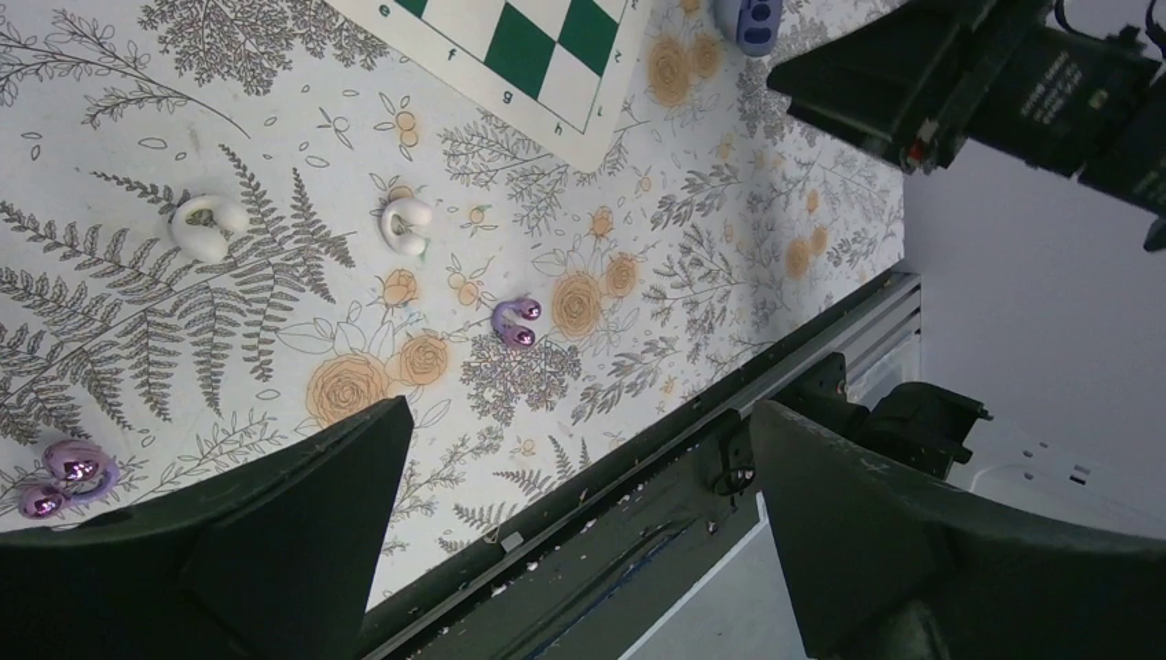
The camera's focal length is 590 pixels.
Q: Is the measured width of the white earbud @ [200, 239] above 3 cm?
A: nope
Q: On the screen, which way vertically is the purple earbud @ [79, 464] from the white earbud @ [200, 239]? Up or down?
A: down
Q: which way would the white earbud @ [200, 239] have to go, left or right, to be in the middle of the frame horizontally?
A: right
